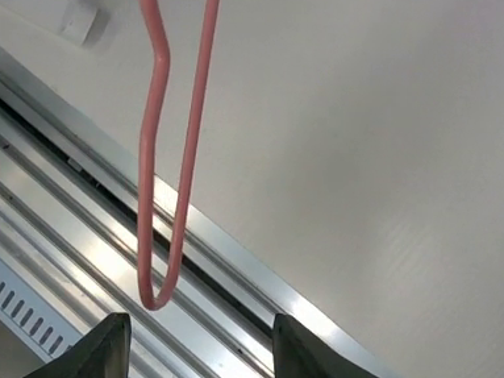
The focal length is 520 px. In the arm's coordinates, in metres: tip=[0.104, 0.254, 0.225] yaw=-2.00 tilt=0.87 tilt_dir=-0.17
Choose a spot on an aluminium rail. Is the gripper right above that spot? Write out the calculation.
Aluminium rail: pixel (45, 202)
Going straight down, the gripper lands at: (296, 275)
Offset right in the image ≈ -0.191 m
Offset up in the image ≈ 0.054 m
Image right, in the arm's axes = (cos(yaw), sin(yaw)) = (cos(-2.00), sin(-2.00)) = (-0.416, -0.909)
Image up, in the arm's axes = (-sin(yaw), cos(yaw)) = (0.909, -0.416)
Move = offset right · image right + offset up · image up = -0.191 · (-0.416, -0.909) + 0.054 · (0.909, -0.416) = (0.129, 0.151) m
New position = tip + move = (0.104, 0.254) + (0.129, 0.151) = (0.233, 0.405) m
Length of the move = √(0.129² + 0.151²) = 0.199 m
Lined up (within 0.02 m)? 0.199 ≥ 0.02, so no
